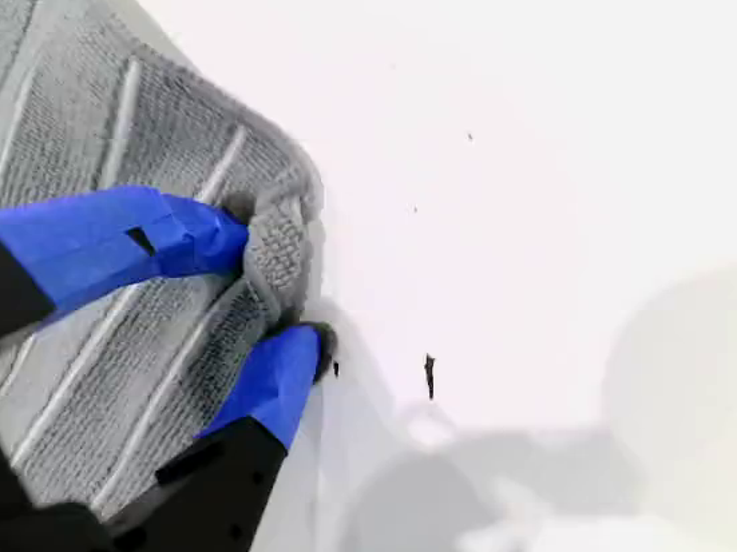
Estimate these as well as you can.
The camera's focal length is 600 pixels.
Depth estimate for the spot at pixel 607,166, please.
a) 12.5 centimeters
b) 22.3 centimeters
a
In terms of distance to the camera, which is greater: the spot at pixel 692,23 or the spot at pixel 349,539?
a) the spot at pixel 349,539
b) the spot at pixel 692,23
a
Give the depth of the spot at pixel 467,15 relative to the camera.
a) 124.3 centimeters
b) 59.5 centimeters
c) 28.5 centimeters
d) 13.7 centimeters
d
Which is closer to where the photo was taken from, the spot at pixel 98,145 or the spot at pixel 434,280?
a) the spot at pixel 98,145
b) the spot at pixel 434,280
b
